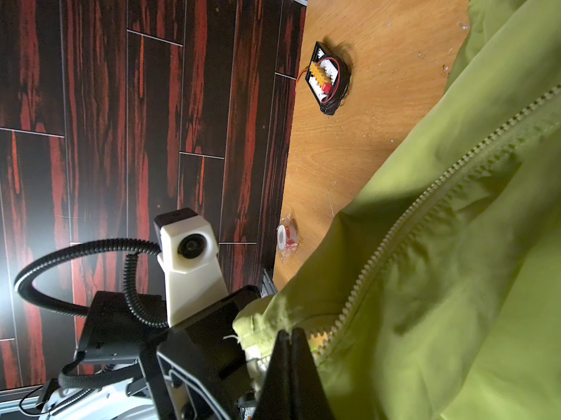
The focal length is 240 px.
Point column 186, row 34 is how far from the camera? I need it in centimeters.
55.2
In this picture, how far from the camera is point column 228, row 229? I need it in centimeters.
69.0
Would point column 75, row 203 be more than 40 cm from the camera in this shot? Answer yes or no.
yes
i need the depth for point column 334, row 86
I need it in centimeters.
37.4
Between point column 259, row 72 and point column 173, row 320, which is further from where the shot was taken?
point column 259, row 72
What's the camera's distance to point column 147, row 125? I need it in centimeters.
56.9
